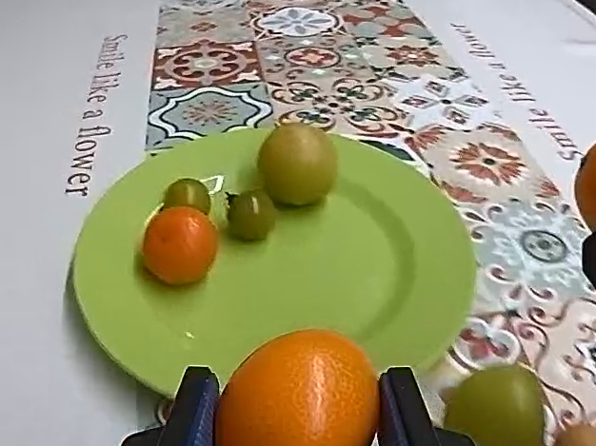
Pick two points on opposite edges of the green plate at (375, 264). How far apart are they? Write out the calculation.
Physical size ~ 21.8 cm
Opposite edges: (73, 277), (467, 233)
Size in pixels = sqrt((467 - 73)**2 + (277 - 233)**2) = 396 px
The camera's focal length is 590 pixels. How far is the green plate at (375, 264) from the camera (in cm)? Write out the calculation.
Depth = focal length * physical size / size in pixels = 590 * 21.8 / 396 = 32.5 cm
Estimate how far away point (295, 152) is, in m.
0.335
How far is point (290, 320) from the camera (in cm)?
29.5
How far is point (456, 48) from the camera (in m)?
0.564
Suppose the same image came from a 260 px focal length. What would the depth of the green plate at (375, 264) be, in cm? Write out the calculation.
Depth = focal length * physical size / size in pixels = 260 * 21.8 / 396 = 14.3 cm
